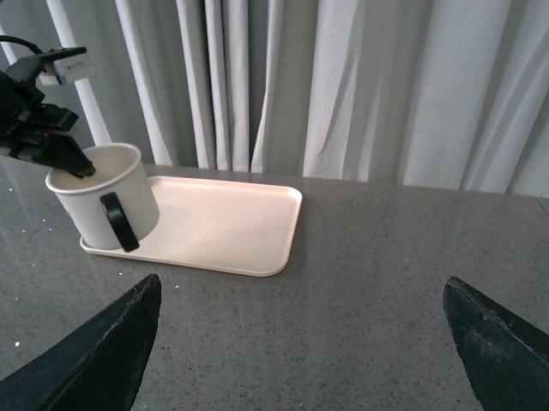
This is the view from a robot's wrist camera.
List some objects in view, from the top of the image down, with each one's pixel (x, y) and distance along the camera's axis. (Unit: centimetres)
- white curtain: [438, 93]; 54.0 cm
- beige tray: [232, 227]; 54.2 cm

